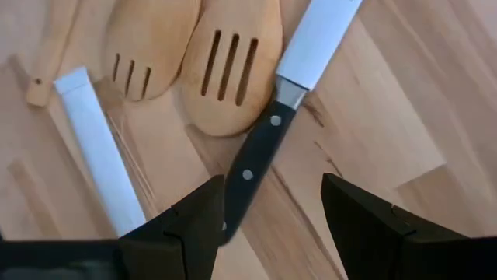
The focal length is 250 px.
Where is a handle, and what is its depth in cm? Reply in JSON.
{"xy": [251, 164], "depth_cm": 15.3}
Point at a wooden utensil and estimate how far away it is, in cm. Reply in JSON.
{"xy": [234, 51], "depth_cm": 16.0}
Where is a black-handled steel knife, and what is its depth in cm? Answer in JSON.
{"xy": [328, 15], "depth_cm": 14.8}
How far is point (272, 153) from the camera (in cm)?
15.2
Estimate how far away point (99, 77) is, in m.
0.186
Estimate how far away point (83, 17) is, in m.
0.185
